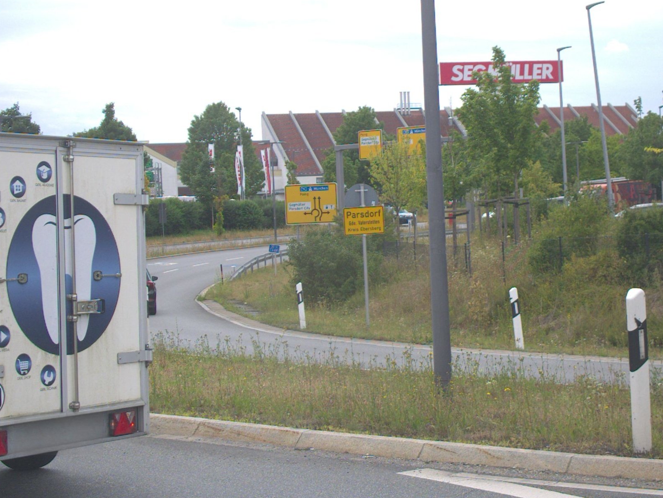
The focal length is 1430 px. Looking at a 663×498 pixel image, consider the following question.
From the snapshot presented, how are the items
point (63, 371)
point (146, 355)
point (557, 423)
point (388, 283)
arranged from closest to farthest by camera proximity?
point (63, 371), point (146, 355), point (557, 423), point (388, 283)

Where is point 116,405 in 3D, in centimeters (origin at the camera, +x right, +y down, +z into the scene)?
(-120, 87, 798)

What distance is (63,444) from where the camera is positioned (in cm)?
770

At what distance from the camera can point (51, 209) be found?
759cm

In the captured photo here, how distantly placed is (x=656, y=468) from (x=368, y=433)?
2.49 m

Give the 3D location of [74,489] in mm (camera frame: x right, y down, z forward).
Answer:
(-1573, 1460, 8721)

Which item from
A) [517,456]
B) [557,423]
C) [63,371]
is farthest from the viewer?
[557,423]

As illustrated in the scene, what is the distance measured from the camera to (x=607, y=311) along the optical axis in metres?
27.2

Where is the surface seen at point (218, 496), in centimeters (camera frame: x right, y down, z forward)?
(-66, 143, 831)

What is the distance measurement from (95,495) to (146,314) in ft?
4.01

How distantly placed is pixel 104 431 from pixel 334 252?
118 feet

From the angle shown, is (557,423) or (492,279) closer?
(557,423)

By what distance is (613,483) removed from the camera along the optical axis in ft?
27.5

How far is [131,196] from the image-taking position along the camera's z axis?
8086 mm

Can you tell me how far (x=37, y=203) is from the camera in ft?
24.4

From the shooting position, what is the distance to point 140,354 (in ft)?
26.7

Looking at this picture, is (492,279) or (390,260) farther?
(390,260)

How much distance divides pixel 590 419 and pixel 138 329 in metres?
4.00

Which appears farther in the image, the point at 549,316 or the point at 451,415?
the point at 549,316

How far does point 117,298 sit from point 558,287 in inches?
878

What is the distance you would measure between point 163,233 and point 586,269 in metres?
22.2

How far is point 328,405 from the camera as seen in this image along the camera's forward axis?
450 inches

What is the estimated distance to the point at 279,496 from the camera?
27.5 feet
